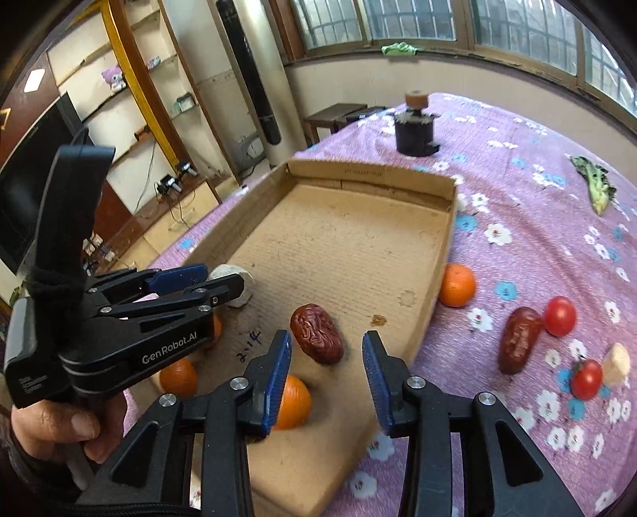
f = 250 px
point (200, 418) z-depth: 62 mm
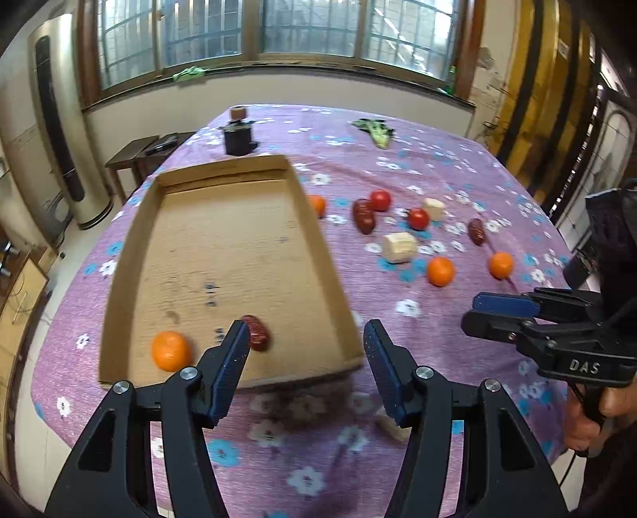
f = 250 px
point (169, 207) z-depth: 307 mm
